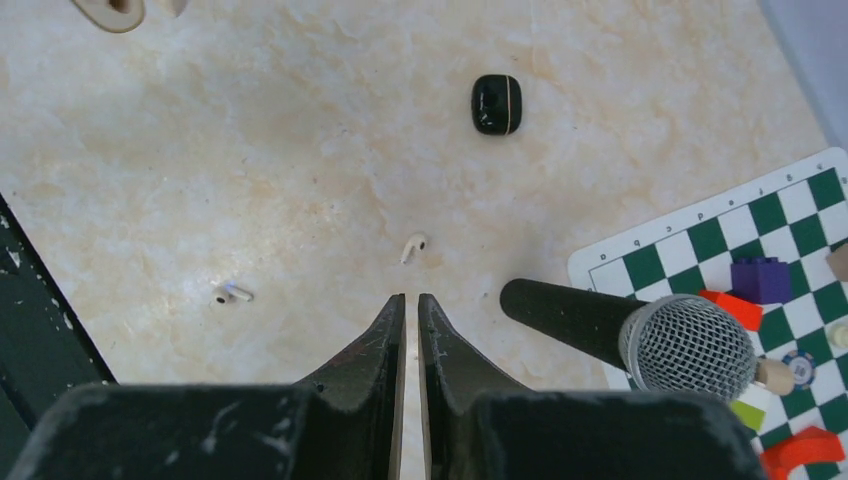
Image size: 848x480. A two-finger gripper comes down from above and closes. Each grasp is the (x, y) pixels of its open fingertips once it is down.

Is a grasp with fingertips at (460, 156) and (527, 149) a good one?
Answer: No

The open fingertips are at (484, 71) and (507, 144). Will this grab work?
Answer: Yes

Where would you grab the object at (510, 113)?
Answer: [[460, 107], [527, 110]]

